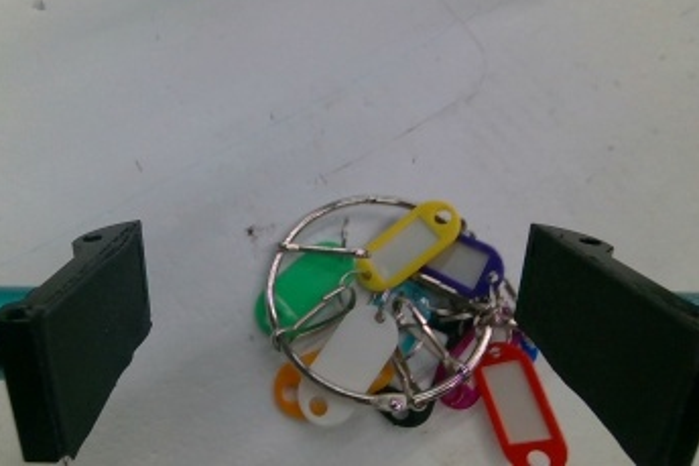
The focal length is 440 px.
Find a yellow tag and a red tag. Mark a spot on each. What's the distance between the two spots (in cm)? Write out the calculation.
Yellow tag: at (421, 235), depth ≈ 17.9 cm
Red tag: at (529, 434), depth ≈ 15.9 cm
Offset across the image ≈ 7.9 cm
Depth offset = 17.9 - 15.9 = 2.0 cm
Total distance = √(offset across the image² + depth offset²) = √(7.9² + 2.0²) = 8.1 cm
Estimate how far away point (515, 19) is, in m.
0.254
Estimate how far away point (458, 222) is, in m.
0.175
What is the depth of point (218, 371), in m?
0.167
